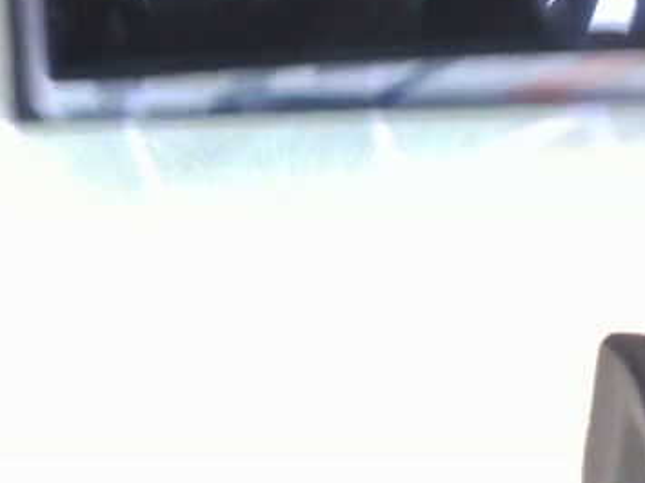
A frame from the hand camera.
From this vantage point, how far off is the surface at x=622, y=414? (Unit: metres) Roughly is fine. 0.11 meters.
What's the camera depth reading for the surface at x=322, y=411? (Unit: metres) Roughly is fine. 0.25 meters.
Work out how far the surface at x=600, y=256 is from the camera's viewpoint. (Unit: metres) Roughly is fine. 0.26 meters.
